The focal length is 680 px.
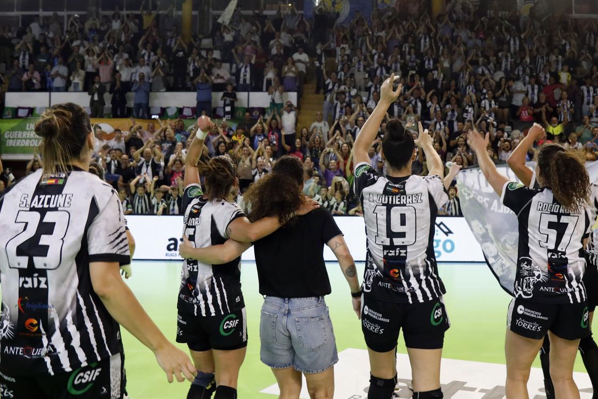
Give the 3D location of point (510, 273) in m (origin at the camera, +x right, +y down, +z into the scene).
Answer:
(2.23, 0.78, 7.03)

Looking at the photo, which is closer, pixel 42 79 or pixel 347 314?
pixel 347 314

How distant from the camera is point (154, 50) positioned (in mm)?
23369

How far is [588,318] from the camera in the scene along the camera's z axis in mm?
4716

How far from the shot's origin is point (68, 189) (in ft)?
9.19

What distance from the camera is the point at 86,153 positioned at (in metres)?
2.98

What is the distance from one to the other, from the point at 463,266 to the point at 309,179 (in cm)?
384

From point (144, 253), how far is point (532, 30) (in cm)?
1533

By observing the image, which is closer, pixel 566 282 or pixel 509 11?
pixel 566 282

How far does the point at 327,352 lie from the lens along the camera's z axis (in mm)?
4026

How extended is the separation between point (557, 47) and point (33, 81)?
55.3 feet

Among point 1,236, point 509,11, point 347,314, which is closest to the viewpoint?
point 1,236

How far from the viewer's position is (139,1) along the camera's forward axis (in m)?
27.5

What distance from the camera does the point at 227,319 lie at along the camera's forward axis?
4342 mm

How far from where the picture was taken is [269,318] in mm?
4047

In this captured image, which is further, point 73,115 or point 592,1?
point 592,1

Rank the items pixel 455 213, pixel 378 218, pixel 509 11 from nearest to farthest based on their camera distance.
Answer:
pixel 378 218, pixel 455 213, pixel 509 11

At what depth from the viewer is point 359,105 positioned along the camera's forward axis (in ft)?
59.5

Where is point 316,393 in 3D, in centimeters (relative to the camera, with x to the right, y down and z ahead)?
(11, 114, 410)

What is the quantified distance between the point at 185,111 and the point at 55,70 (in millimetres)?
4752

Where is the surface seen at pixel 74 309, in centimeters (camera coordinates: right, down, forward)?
(-86, 42, 276)

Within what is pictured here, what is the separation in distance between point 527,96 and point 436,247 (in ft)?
25.8

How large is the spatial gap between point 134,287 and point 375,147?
7218 millimetres
